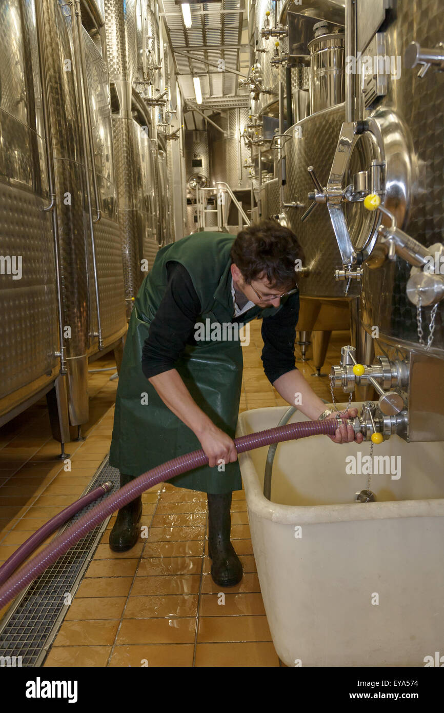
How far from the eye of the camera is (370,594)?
1016 mm

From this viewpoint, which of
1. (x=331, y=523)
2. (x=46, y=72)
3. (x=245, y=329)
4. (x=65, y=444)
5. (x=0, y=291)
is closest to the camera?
(x=331, y=523)

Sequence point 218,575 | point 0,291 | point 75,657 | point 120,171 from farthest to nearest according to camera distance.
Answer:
point 120,171
point 0,291
point 218,575
point 75,657

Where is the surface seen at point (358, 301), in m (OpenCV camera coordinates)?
(0.61, -0.24, 2.27)

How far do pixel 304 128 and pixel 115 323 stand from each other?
5.46ft

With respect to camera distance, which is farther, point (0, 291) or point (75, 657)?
point (0, 291)

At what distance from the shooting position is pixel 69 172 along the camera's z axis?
2.53m

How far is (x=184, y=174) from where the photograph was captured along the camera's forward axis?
37.4 ft

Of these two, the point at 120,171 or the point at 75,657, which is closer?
the point at 75,657

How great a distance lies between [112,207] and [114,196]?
10 centimetres

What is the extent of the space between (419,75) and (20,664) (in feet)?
4.71

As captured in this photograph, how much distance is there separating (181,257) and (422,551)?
85 centimetres

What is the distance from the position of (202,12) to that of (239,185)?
457 centimetres

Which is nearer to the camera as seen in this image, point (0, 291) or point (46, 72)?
point (0, 291)

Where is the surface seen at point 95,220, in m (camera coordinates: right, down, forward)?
(-0.69, -0.74, 2.78)

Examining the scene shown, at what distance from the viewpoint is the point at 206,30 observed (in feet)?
29.2

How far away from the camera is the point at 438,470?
4.82ft

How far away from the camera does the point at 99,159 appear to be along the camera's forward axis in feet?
10.3

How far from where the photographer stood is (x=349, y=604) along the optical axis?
3.34 feet

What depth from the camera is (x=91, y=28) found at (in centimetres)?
375

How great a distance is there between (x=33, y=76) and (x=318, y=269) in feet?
5.34

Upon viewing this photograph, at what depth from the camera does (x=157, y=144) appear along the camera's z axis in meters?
6.13

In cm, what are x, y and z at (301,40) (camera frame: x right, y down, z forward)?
(48, -192, 310)
